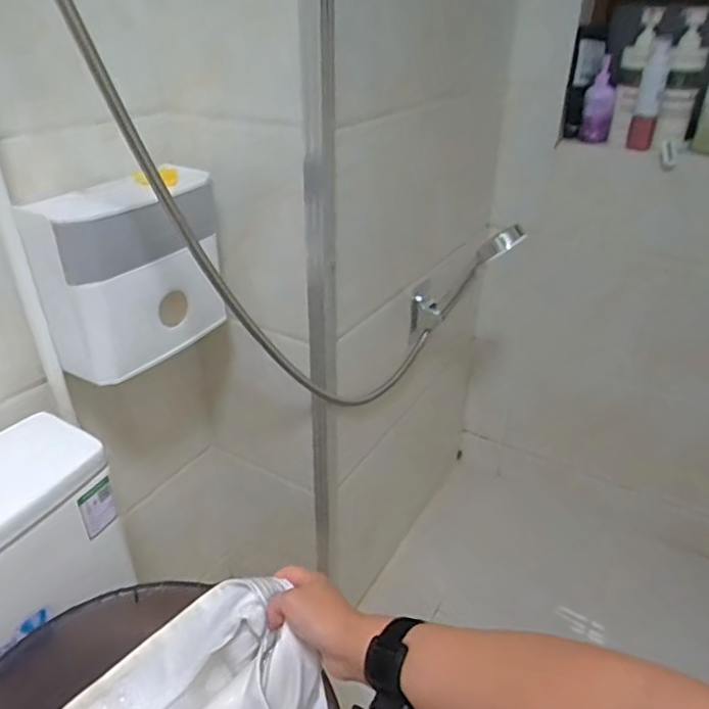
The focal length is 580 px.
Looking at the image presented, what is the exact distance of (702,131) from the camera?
1219 mm

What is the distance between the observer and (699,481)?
4.388 ft

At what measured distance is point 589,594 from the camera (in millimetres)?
1687

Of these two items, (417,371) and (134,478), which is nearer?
(134,478)

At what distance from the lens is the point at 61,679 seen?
604 mm

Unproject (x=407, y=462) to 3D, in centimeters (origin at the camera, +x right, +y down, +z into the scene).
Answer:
(16.3, 33.3, 178.7)

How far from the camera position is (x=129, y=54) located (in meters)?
0.791

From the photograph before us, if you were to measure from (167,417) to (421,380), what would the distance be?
792 mm

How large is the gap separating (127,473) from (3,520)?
474mm

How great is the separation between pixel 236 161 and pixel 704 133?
39.61 inches

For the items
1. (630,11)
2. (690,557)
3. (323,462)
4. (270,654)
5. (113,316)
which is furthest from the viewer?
(690,557)

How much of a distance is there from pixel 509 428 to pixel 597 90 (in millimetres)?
851

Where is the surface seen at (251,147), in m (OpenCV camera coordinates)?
(-0.140, -0.282, 0.788)

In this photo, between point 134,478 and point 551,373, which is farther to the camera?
point 551,373

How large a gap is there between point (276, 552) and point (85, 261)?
721 mm

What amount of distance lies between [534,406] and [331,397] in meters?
0.776

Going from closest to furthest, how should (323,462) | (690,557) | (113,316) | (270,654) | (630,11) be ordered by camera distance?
(270,654) → (113,316) → (323,462) → (630,11) → (690,557)

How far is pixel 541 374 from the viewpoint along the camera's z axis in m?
1.407

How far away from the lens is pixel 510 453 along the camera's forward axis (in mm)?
1622

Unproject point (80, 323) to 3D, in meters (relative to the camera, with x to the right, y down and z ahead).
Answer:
(-0.315, -0.036, 0.665)

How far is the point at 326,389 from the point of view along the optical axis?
2.919 ft

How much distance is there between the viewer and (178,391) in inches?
41.03

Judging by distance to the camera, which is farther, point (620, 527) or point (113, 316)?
point (620, 527)
